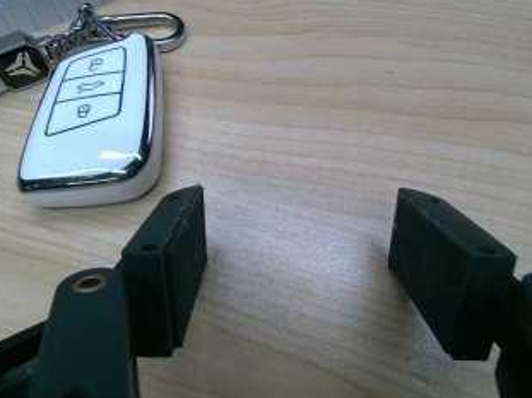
the white car key fob grip opening (cm) = 3.9
camera-to-white car key fob distance (cm) = 10.7
